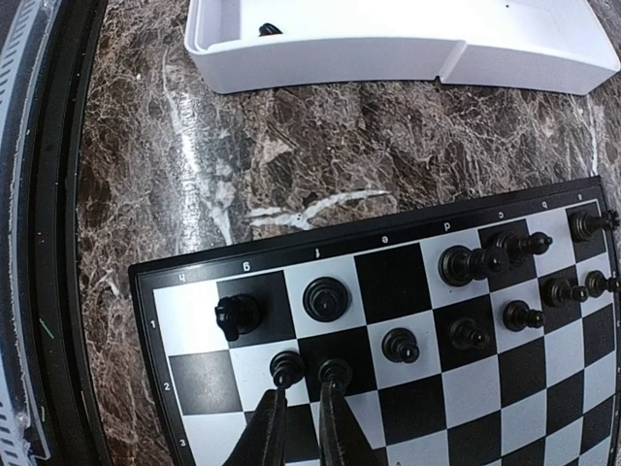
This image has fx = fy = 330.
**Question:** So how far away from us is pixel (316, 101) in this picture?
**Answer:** Roughly 0.174 metres

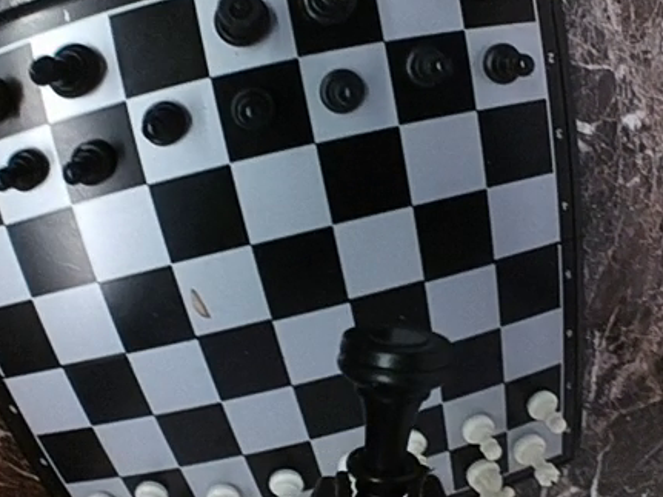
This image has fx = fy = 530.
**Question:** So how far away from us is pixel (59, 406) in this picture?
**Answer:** Roughly 0.208 metres

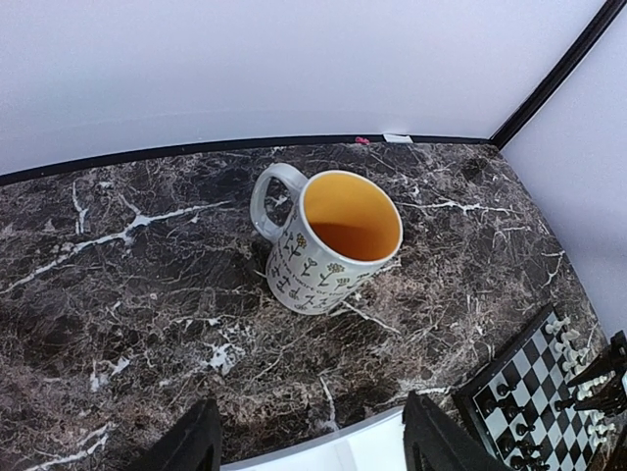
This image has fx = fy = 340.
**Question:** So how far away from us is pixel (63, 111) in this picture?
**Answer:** Roughly 0.288 metres

